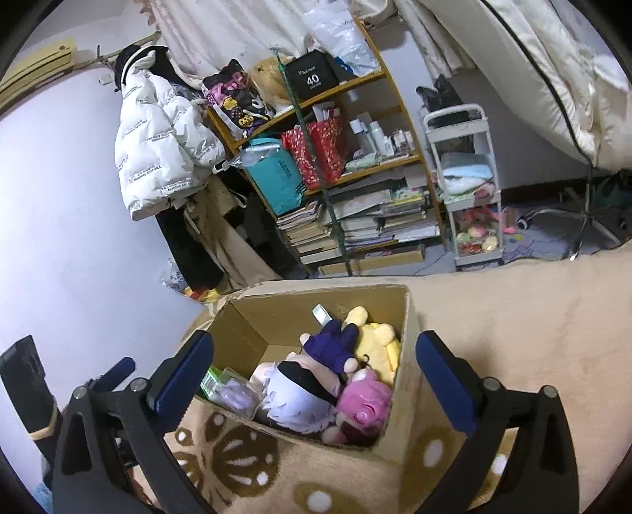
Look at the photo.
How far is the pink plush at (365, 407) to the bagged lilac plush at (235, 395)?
About 115 millimeters.
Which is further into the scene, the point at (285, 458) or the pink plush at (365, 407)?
That's the point at (285, 458).
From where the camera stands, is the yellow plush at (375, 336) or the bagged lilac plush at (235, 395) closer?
That's the bagged lilac plush.
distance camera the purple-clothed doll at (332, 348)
Maybe 205 millimeters.
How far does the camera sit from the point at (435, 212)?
Around 866 millimeters.
